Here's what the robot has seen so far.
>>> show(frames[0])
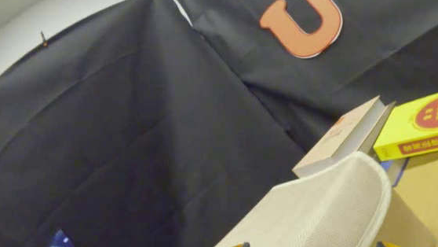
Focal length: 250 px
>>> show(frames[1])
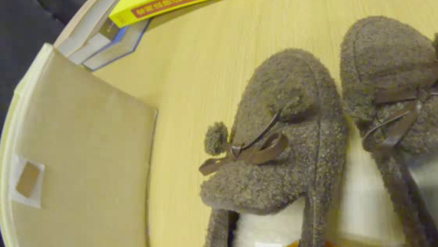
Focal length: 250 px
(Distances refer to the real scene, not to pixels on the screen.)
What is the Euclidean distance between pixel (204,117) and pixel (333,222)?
17.3 cm
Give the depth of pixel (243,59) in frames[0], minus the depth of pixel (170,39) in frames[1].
84.5 cm
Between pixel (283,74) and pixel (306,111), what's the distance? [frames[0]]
20.7 cm
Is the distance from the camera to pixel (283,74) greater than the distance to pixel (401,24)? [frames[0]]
yep
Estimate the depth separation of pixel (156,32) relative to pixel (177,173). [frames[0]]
28.6 cm
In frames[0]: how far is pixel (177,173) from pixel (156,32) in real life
92.4 cm
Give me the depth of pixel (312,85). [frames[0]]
94.8 cm
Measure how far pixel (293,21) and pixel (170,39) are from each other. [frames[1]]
20.7 cm
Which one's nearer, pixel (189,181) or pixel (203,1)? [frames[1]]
pixel (189,181)
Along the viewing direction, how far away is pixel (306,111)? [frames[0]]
102.6 cm
